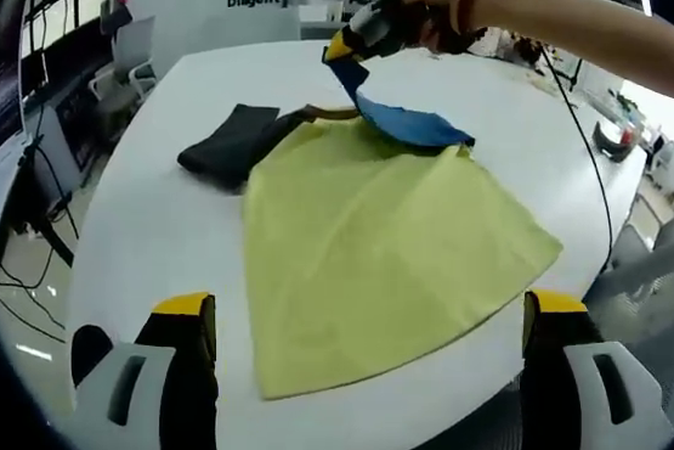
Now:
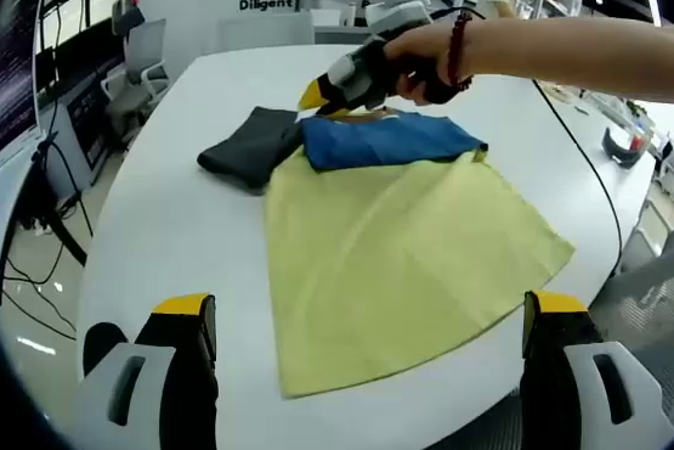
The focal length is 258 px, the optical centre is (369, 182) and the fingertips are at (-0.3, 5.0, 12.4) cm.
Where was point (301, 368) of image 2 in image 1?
[280, 370]
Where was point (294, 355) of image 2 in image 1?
[272, 357]
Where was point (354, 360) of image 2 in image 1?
[333, 361]
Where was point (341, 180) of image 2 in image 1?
[321, 177]
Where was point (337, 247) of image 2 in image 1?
[316, 246]
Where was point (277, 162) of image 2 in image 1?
[256, 160]
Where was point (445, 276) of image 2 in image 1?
[427, 276]
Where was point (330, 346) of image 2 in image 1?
[309, 347]
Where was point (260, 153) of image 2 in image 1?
[240, 151]
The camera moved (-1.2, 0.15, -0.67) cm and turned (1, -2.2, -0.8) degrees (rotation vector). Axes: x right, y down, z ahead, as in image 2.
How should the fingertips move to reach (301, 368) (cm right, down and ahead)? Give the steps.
Match in image 1: (280, 370)
Lens distortion: too large to triangulate
Depth ≈ 15.0 cm
Right of the camera ≈ -5.0 cm
Down from the camera ≈ 13.8 cm
Offset = (right, down, depth) − fingertips = (-5.0, 13.8, 15.0) − (-0.3, 5.0, 12.4) = (-4.7, 8.8, 2.6) cm
Between the fingers? no
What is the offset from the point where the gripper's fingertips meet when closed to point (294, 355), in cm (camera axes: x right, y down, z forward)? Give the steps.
Match in image 1: (272, 357)
Lens distortion: too large to triangulate
Depth ≈ 15.7 cm
Right of the camera ≈ -5.6 cm
Down from the camera ≈ 13.1 cm
Offset = (right, down, depth) − fingertips = (-5.6, 13.1, 15.7) − (-0.3, 5.0, 12.4) = (-5.3, 8.1, 3.3) cm
Between the fingers? no
